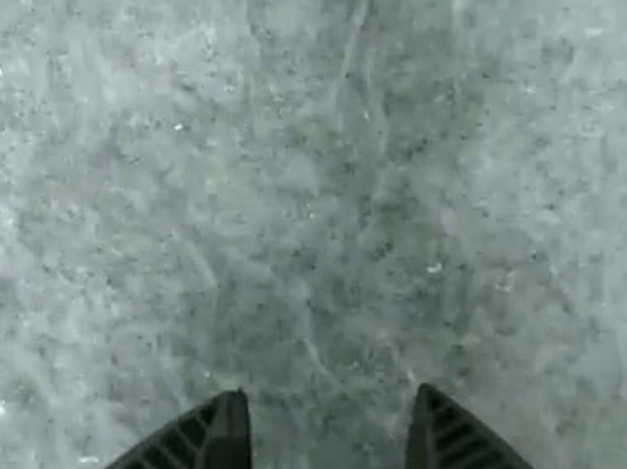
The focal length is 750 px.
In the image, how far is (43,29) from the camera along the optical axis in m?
0.154

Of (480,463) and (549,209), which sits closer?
(480,463)

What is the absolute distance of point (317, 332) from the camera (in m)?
0.143

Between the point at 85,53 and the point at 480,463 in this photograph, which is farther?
the point at 85,53

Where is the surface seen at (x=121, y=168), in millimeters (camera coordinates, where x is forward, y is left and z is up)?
(149, 38, 13)

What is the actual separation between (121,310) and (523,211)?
0.263ft

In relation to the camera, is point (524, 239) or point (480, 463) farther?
point (524, 239)

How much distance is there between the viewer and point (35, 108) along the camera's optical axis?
15.1 cm

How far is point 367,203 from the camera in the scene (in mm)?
148

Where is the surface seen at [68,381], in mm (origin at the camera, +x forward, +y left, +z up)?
(142, 47, -28)

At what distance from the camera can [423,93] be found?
151mm

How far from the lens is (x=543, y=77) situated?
0.152m

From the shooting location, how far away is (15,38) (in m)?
0.154

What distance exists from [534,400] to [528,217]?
0.115 feet

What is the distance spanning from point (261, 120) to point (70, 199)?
0.134 ft

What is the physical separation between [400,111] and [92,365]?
0.256 ft

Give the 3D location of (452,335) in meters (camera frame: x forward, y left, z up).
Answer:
(0.143, -0.027, -0.019)

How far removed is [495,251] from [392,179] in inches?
0.95

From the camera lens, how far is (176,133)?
0.150m

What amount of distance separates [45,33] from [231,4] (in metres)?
0.038

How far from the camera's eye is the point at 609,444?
0.139 metres
